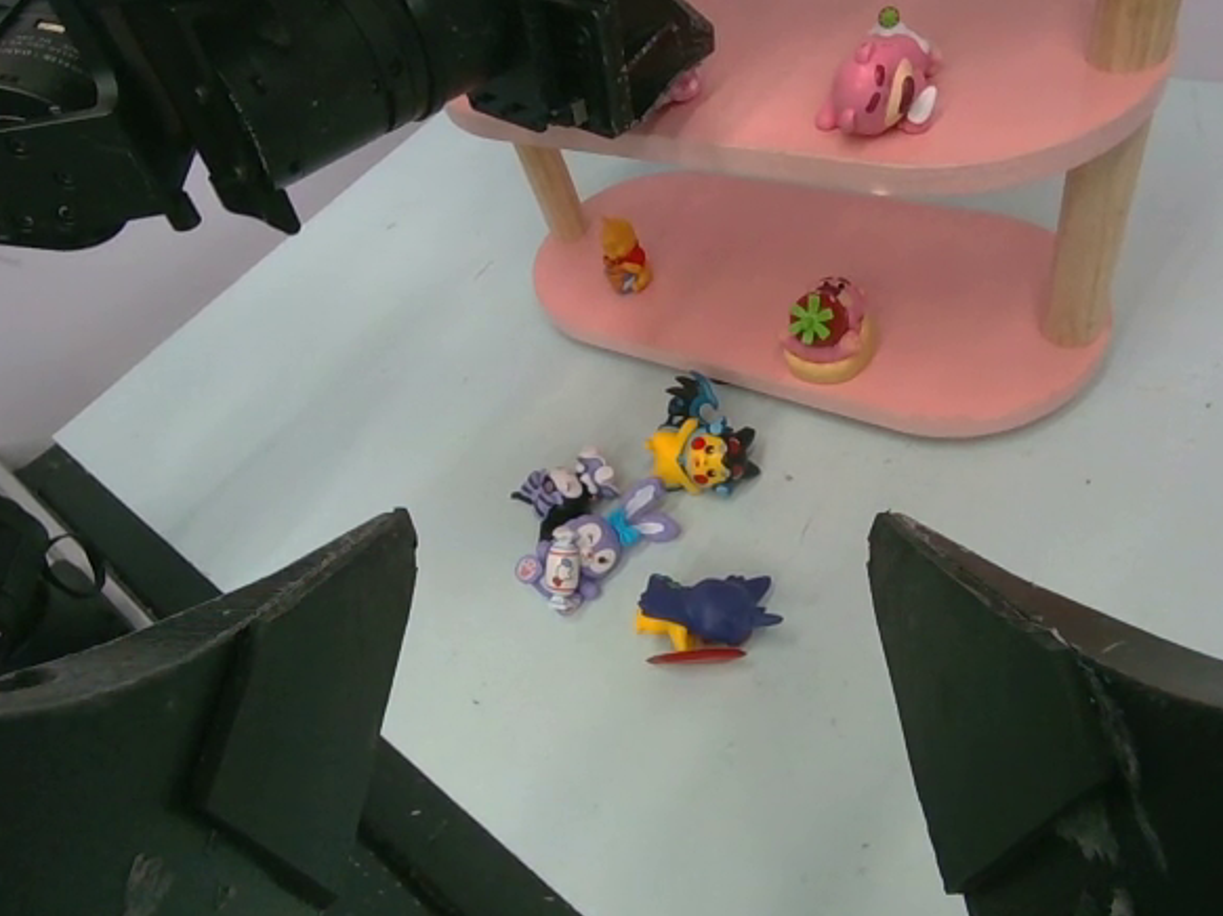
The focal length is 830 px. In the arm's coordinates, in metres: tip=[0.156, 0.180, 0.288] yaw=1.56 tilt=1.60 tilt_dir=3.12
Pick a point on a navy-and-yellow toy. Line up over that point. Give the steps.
Navy-and-yellow toy: pixel (700, 452)
Where the gripper would land: (816, 882)
Error right in the picture ≈ -0.030 m
Error up in the picture ≈ 0.210 m
Picture right, in the arm's axes = (cos(yaw), sin(yaw)) = (cos(1.56), sin(1.56)) = (0.011, 1.000)
Picture up, in the arm's axes = (-sin(yaw), cos(yaw)) = (-1.000, 0.011)
Move = error right × picture right + error up × picture up = -0.030 × (0.011, 1.000) + 0.210 × (-1.000, 0.011) = (-0.210, -0.028) m
Target = tip + move = (0.156, 0.180) + (-0.210, -0.028) = (-0.054, 0.152) m
Length of the move = √((-0.210)² + (-0.028)²) = 0.212 m
Lined up already (within 0.02 m)? 0.212 ≥ 0.02, so no
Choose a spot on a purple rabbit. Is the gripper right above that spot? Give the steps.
Purple rabbit: pixel (568, 568)
Where the gripper would land: (816, 882)
Error right in the picture ≈ -0.107 m
Error up in the picture ≈ 0.149 m
Picture right, in the arm's axes = (cos(yaw), sin(yaw)) = (cos(1.56), sin(1.56)) = (0.011, 1.000)
Picture up, in the arm's axes = (-sin(yaw), cos(yaw)) = (-1.000, 0.011)
Move = error right × picture right + error up × picture up = -0.107 × (0.011, 1.000) + 0.149 × (-1.000, 0.011) = (-0.150, -0.105) m
Target = tip + move = (0.156, 0.180) + (-0.150, -0.105) = (0.006, 0.075) m
Length of the move = √((-0.150)² + (-0.105)²) = 0.183 m
Lined up (within 0.02 m)? 0.183 ≥ 0.02, so no
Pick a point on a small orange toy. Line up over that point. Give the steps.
Small orange toy: pixel (625, 259)
Where the gripper would land: (816, 882)
Error right in the picture ≈ -0.069 m
Error up in the picture ≈ 0.366 m
Picture right, in the arm's axes = (cos(yaw), sin(yaw)) = (cos(1.56), sin(1.56)) = (0.011, 1.000)
Picture up, in the arm's axes = (-sin(yaw), cos(yaw)) = (-1.000, 0.011)
Move = error right × picture right + error up × picture up = -0.069 × (0.011, 1.000) + 0.366 × (-1.000, 0.011) = (-0.367, -0.065) m
Target = tip + move = (0.156, 0.180) + (-0.367, -0.065) = (-0.211, 0.115) m
Length of the move = √((-0.367)² + (-0.065)²) = 0.373 m
Lined up already (within 0.02 m)? 0.373 ≥ 0.02, so no
